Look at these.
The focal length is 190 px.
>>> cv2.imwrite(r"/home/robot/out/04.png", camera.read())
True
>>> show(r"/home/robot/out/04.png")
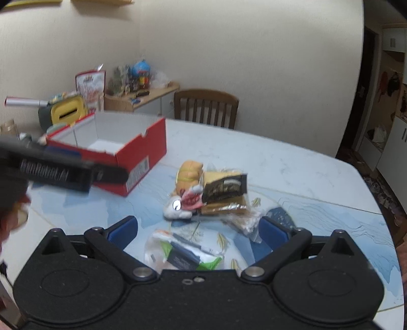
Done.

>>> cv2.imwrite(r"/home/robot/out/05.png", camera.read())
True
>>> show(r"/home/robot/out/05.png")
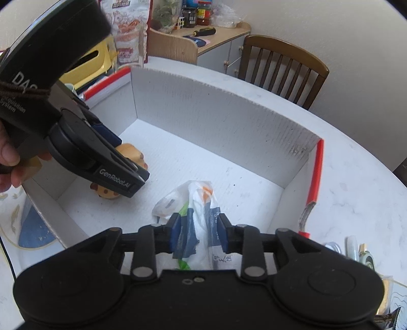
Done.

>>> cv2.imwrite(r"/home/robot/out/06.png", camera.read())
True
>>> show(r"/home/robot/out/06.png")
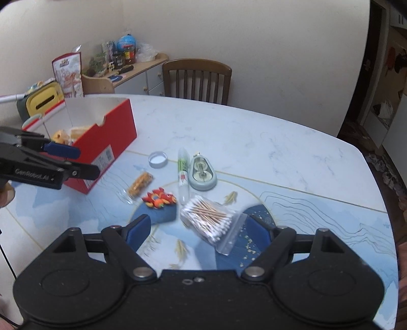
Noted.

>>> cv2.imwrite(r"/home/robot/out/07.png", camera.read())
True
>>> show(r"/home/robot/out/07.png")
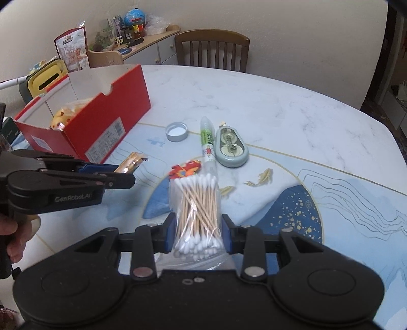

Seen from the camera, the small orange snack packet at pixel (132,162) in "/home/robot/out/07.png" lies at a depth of 223 mm.
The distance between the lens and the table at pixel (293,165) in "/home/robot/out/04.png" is 522 mm.
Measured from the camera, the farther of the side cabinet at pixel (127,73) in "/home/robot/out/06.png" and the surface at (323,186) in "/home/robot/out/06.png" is the side cabinet at pixel (127,73) in "/home/robot/out/06.png".
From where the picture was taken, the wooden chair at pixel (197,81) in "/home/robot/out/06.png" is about 1152 mm away.
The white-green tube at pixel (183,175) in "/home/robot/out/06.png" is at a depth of 345 mm.
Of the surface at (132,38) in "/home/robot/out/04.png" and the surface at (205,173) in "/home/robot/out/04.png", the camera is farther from the surface at (132,38) in "/home/robot/out/04.png".
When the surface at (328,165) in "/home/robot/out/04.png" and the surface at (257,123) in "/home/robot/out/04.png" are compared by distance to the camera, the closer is the surface at (328,165) in "/home/robot/out/04.png".
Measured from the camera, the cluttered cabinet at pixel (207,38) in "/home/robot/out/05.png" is 561 mm away.
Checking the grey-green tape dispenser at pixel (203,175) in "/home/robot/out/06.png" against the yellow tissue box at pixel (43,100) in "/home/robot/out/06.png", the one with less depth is the grey-green tape dispenser.
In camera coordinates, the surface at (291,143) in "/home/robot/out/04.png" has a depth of 1279 mm.
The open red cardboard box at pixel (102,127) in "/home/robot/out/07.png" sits 277 mm from the camera.
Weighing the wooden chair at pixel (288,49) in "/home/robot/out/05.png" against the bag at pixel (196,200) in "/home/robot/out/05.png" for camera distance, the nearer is the bag.
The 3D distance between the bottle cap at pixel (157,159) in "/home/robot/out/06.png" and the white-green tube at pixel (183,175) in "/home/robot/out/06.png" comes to 85 mm.
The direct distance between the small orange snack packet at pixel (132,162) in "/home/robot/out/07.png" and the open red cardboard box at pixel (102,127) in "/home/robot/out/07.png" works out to 114 mm.
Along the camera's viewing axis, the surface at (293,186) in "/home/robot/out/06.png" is 352 mm out.
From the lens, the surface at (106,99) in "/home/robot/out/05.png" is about 229 mm away.
